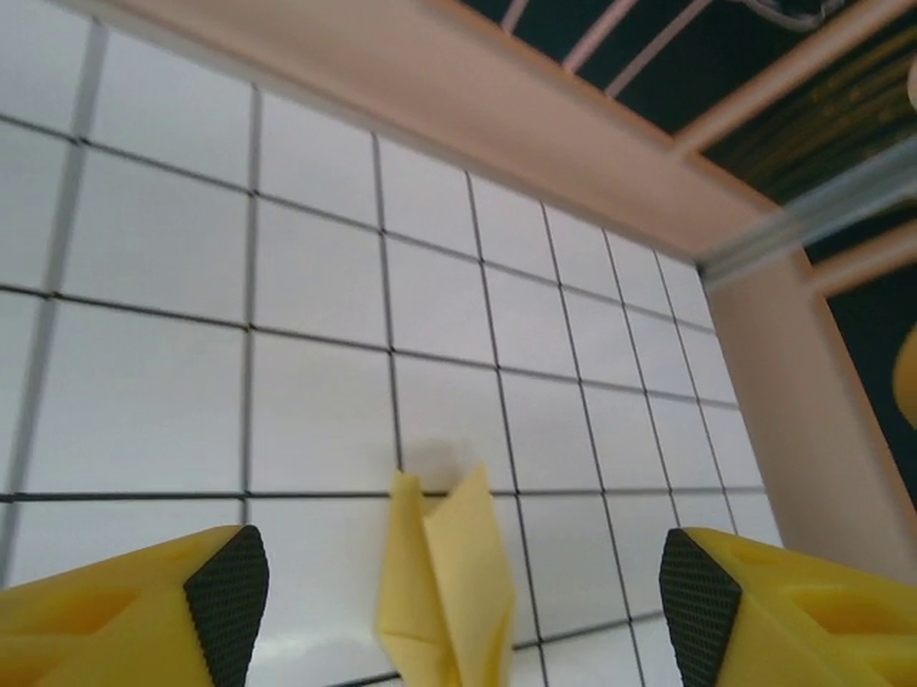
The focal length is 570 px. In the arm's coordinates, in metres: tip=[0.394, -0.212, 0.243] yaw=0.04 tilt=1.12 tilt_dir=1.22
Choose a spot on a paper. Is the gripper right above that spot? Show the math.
Paper: at (447, 594)
Where the gripper would land: (140, 622)
Error right in the image ≈ 0.171 m
Error up in the image ≈ 0.024 m
Image right, in the arm's axes = (cos(yaw), sin(yaw)) = (cos(0.04), sin(0.04)) = (0.999, 0.040)
Image up, in the arm's axes = (-sin(yaw), cos(yaw)) = (-0.040, 0.999)
Move = error right * image right + error up * image up = 0.171 * (0.999, 0.040) + 0.024 * (-0.040, 0.999) = (0.170, 0.031) m
Target = tip + move = (0.394, -0.212) + (0.170, 0.031) = (0.564, -0.181) m
Length of the move = sqrt(0.170^2 + 0.031^2) = 0.173 m
Lined up (within 0.02 m)? 0.173 >= 0.02, so no
